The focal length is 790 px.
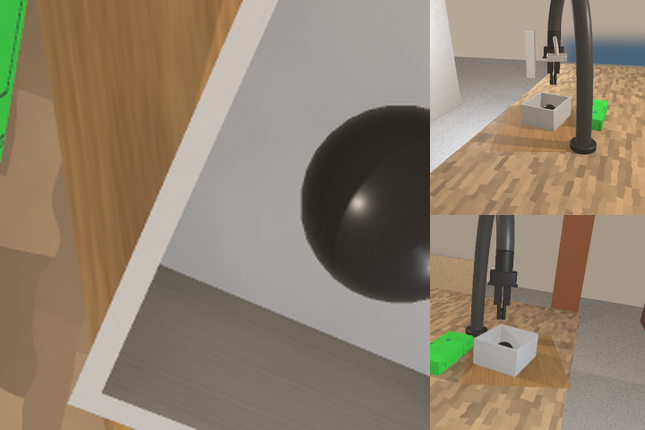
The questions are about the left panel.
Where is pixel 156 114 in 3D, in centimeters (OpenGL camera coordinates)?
(-2.0, 3.5, -28.1)

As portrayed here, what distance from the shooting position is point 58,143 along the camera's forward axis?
0.289 m

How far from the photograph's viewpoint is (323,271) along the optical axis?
11.55 inches

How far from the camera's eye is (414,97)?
26.6 cm

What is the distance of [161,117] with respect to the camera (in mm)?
281

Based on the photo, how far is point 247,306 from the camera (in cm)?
29.7

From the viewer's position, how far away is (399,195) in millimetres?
217

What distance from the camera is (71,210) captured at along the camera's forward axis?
0.298m

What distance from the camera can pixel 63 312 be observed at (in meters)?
0.314

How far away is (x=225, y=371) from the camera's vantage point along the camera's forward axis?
0.828 feet
